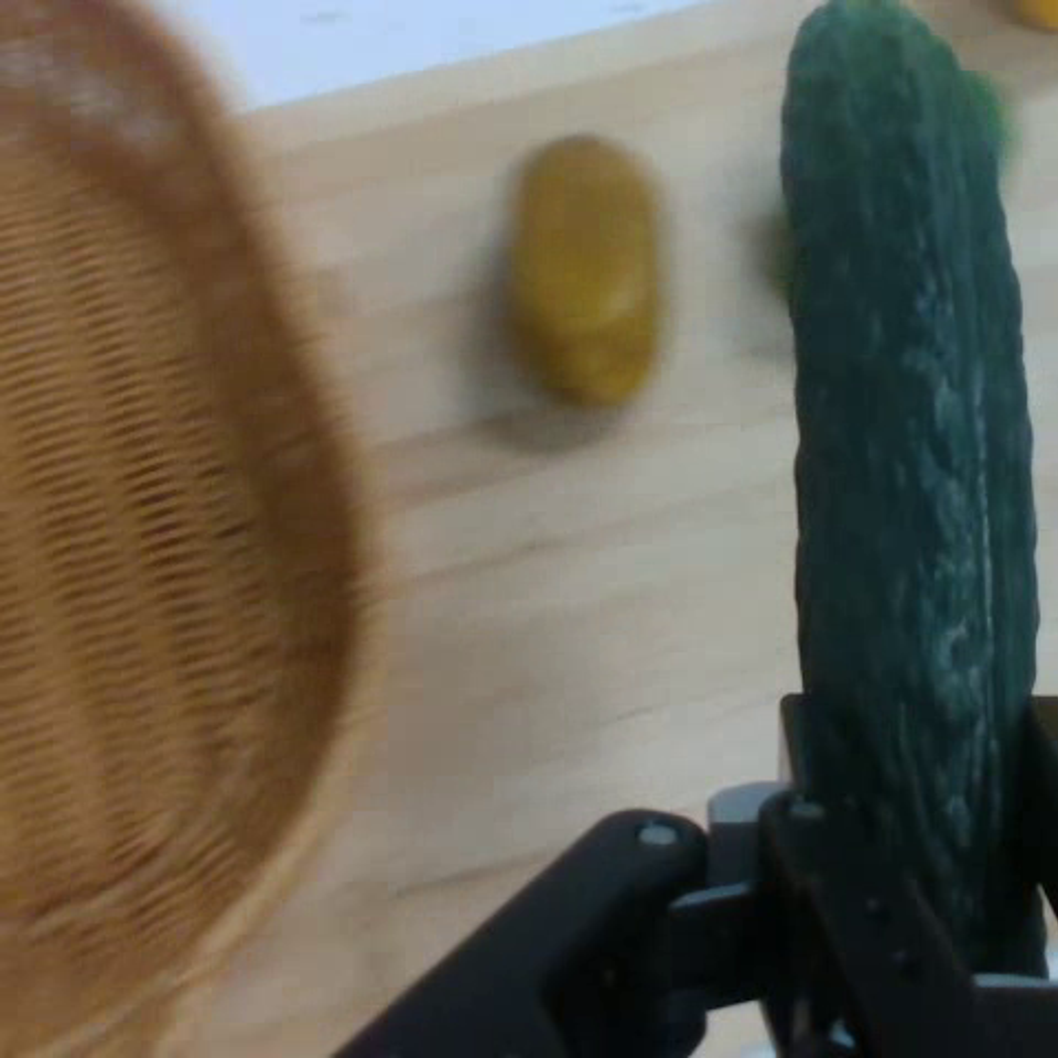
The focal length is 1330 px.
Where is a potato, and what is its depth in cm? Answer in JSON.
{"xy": [587, 270], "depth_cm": 40.2}
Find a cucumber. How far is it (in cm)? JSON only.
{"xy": [909, 461], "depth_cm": 16.0}
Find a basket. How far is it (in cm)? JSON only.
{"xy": [157, 638], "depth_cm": 41.2}
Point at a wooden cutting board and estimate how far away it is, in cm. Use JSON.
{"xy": [620, 598], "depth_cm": 42.6}
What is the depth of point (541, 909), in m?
0.12
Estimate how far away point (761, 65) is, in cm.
49.1
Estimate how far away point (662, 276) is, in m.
0.42
